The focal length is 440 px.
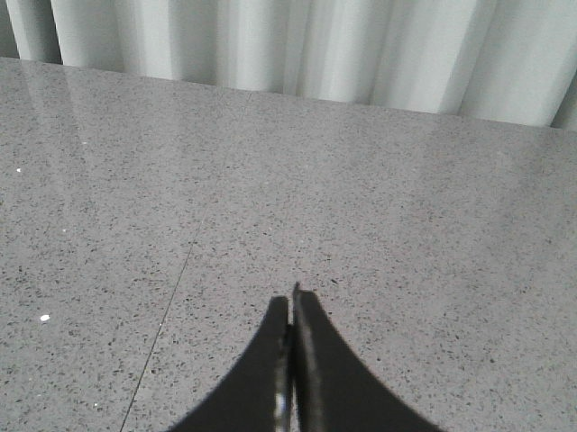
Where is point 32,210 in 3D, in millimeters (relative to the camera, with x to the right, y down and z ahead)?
(-223, 4, 395)

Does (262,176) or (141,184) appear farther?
(262,176)

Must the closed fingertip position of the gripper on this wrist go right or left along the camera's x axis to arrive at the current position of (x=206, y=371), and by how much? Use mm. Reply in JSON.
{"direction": "left", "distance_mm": 55}

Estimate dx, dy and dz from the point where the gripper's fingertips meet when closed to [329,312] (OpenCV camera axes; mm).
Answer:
(30, 49, 221)

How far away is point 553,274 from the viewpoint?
0.398 m

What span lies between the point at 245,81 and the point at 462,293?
1.413 ft

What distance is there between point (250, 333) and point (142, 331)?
2.91 inches

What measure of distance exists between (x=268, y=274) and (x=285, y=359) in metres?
0.281

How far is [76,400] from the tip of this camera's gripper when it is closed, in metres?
0.214

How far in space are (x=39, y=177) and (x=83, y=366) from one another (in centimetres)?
22.6

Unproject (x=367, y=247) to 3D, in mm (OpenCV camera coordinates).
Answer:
(74, 38, 401)

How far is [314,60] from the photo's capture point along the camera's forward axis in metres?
0.645

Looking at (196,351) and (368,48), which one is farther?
(368,48)

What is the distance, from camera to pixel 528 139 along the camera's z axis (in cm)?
61.2

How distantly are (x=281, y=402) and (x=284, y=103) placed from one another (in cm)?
58.0

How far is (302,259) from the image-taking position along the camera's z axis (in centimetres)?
38.0

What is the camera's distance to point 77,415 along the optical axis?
0.259m

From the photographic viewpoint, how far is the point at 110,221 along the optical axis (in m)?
0.393

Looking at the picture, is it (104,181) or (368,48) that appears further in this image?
(368,48)

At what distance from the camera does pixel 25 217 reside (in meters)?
0.387

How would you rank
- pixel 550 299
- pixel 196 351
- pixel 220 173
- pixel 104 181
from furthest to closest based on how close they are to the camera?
pixel 220 173 → pixel 104 181 → pixel 550 299 → pixel 196 351

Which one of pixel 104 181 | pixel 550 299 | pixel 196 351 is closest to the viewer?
pixel 196 351

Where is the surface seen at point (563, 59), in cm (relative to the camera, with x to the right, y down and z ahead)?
(37.1, -19.5, 59.7)

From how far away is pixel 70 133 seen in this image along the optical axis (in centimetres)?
50.3

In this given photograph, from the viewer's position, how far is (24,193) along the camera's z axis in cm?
41.2

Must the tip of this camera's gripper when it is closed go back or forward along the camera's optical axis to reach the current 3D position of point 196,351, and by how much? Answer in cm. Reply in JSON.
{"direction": "forward", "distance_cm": 18.3}

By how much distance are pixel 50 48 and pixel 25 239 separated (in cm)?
41.5
